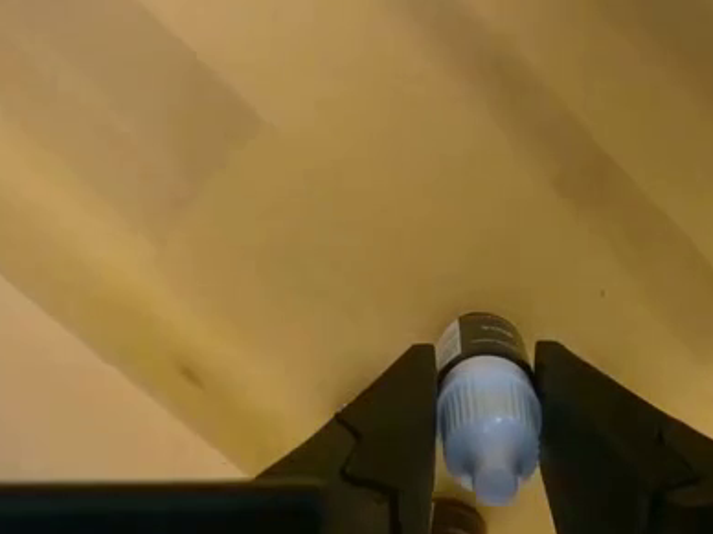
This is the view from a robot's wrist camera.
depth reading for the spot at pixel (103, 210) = 14 cm
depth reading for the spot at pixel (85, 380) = 15 cm
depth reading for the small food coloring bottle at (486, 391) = 9 cm
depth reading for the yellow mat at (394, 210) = 12 cm
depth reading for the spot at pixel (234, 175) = 13 cm
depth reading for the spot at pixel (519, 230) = 12 cm
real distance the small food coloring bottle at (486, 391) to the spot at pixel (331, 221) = 5 cm
